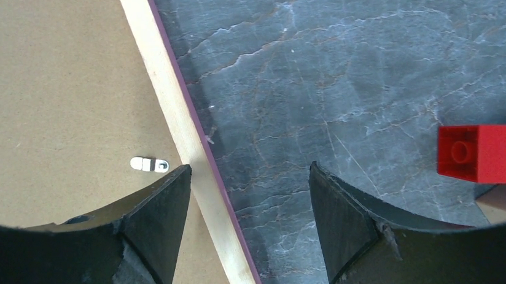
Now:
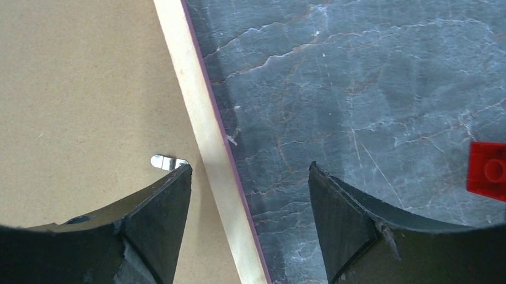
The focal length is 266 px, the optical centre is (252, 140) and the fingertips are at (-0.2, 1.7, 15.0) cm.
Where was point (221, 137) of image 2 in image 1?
[198, 136]
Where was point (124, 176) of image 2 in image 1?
[105, 180]
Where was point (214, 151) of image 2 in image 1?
[191, 150]
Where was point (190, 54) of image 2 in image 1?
[161, 55]
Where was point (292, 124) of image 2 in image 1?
[266, 120]
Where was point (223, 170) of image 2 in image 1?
[203, 169]
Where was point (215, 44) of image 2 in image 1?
[186, 46]
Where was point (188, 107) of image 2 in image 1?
[163, 108]
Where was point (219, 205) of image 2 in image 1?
[200, 202]
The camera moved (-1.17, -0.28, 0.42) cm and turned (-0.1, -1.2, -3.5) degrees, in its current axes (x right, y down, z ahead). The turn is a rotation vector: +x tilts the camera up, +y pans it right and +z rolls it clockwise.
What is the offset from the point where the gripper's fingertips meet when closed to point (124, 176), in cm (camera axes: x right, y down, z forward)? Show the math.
Same point in image 1: (105, 180)
Lens distortion: small
Without the rotation = (105, 180) rotated by (0.1, 1.2, 3.5) degrees = (110, 170)
Disparity in x = 110 − 124 = -14 px
Pixels from centre = 110 − 252 = -142 px
Depth = (focal length × move right − pixels from centre × move ahead) / disparity = (266 × (-1.17) − (-142) × 0.42) / (-14) = (-311.22 − (-59.64)) / (-14) = -251.58 / (-14) = 18.0 cm
Right of the camera = (x − centre x) × depth / focal length = (124 − 252) × 18.0 / 266 = -8.7 cm
Down from the camera = (y − centre y) × depth / focal length = (176 − 140) × 18.0 / 266 = 2.4 cm
Offset = (right, down, depth) − fingertips = (-8.7, 2.4, 18.0) − (-0.2, 1.7, 15.0) = (-8.5, 0.7, 3.0) cm
Between the fingers? no
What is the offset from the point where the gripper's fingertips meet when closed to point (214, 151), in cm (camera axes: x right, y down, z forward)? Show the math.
Same point in image 1: (191, 150)
Lens distortion: small
Without the rotation = (191, 150) rotated by (0.1, 1.2, 3.5) degrees = (196, 146)
Disparity in x = 196 − 214 = -18 px
Pixels from centre = 196 − 252 = -56 px
Depth = (focal length × move right − pixels from centre × move ahead) / disparity = (266 × (-1.17) − (-56) × 0.42) / (-18) = (-311.22 − (-23.52)) / (-18) = -287.7 / (-18) = 16.0 cm
Right of the camera = (x − centre x) × depth / focal length = (214 − 252) × 16.0 / 266 = -2.3 cm
Down from the camera = (y − centre y) × depth / focal length = (151 − 140) × 16.0 / 266 = 0.7 cm
Offset = (right, down, depth) − fingertips = (-2.3, 0.7, 16.0) − (-0.2, 1.7, 15.0) = (-2.1, -1.0, 1.0) cm
Between the fingers? maybe
